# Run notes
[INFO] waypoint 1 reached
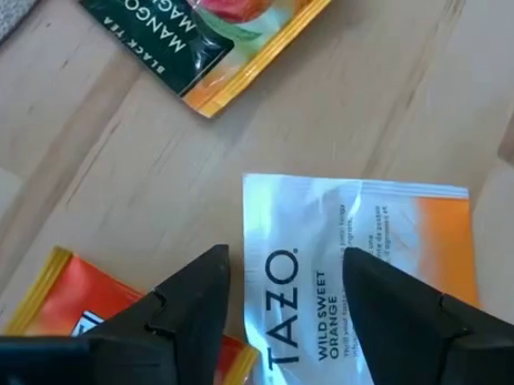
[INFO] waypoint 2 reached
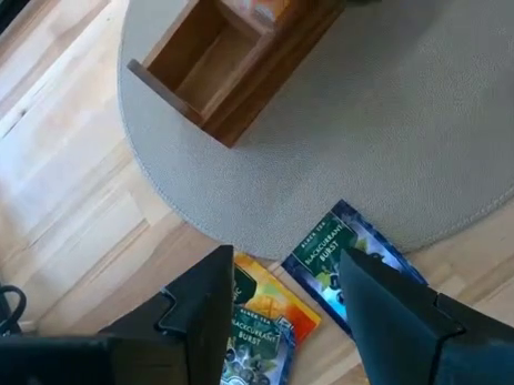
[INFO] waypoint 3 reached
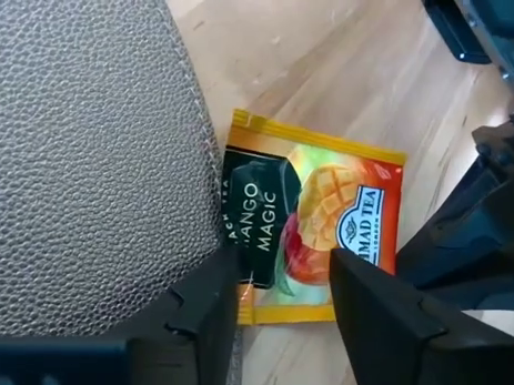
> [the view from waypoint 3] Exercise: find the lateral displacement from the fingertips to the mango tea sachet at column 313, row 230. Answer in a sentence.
The horizontal offset in the image from the tool tip to the mango tea sachet at column 313, row 230 is 0.8 centimetres to the right.
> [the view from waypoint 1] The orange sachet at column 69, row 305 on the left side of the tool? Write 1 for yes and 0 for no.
1
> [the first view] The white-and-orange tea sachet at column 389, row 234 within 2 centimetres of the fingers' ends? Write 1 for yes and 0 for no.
0
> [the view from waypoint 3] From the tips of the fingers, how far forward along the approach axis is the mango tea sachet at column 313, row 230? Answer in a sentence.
Counting only the direction the gripper points, the mango tea sachet at column 313, row 230 is ahead of the jaw tips by 1.0 centimetres.
